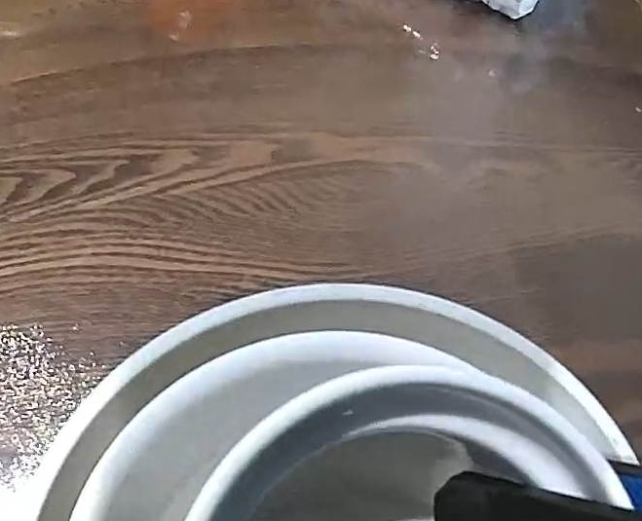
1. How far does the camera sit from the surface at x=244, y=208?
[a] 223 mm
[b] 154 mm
a
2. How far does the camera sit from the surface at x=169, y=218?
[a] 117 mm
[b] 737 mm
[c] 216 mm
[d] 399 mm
c
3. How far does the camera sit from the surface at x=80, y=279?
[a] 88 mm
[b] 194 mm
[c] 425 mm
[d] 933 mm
b
